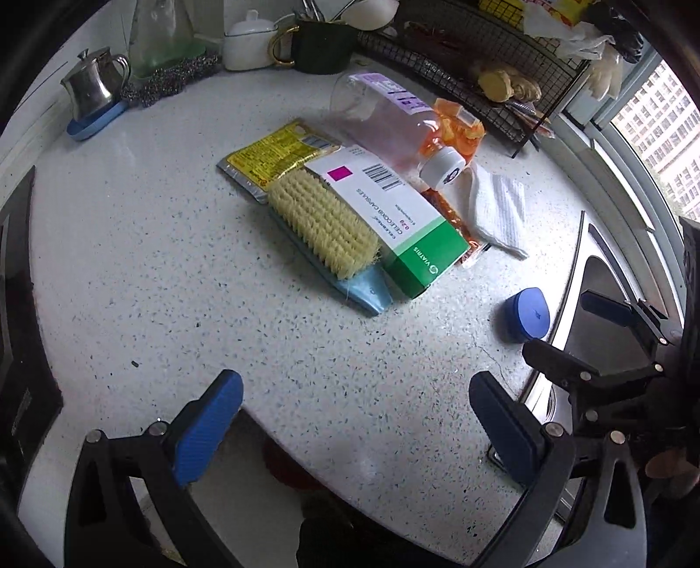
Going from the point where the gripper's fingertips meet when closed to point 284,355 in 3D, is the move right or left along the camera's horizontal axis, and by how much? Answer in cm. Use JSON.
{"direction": "left", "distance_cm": 4.3}

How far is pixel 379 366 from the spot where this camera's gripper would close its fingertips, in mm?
40

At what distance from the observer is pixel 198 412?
73mm

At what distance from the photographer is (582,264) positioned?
25.5 cm

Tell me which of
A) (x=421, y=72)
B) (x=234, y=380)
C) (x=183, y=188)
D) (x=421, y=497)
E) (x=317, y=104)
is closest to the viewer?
(x=234, y=380)

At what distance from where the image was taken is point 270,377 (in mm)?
150

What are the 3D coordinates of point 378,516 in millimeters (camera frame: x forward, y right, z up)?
(130, 16, -148)

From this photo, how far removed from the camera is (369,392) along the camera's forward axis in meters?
0.159

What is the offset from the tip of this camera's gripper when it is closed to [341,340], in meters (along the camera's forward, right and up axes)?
(0.036, -0.008, 0.005)

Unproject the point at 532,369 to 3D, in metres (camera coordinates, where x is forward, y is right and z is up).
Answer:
(0.188, 0.155, -0.067)

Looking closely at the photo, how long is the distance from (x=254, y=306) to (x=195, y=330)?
0.044m

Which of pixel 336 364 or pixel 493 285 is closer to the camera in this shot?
pixel 336 364

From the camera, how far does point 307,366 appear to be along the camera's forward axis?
0.515 feet

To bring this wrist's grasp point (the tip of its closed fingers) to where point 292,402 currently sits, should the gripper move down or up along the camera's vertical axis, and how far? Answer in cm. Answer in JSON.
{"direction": "down", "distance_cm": 3.1}

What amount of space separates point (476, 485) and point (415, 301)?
152 mm

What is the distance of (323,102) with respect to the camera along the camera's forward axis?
0.248 metres

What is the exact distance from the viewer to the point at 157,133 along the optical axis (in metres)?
0.194

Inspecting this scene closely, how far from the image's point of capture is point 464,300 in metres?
0.194

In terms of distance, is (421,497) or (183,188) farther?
(183,188)

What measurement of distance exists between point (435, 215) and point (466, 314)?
78 mm

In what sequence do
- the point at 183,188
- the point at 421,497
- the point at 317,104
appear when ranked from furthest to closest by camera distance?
1. the point at 317,104
2. the point at 183,188
3. the point at 421,497

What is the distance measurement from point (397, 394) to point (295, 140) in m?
0.226

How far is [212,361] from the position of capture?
14.5 centimetres

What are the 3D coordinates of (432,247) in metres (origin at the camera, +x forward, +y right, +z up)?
(0.172, 0.052, 0.030)

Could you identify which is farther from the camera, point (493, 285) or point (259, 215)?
point (493, 285)

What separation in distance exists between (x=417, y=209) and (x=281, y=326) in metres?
0.123
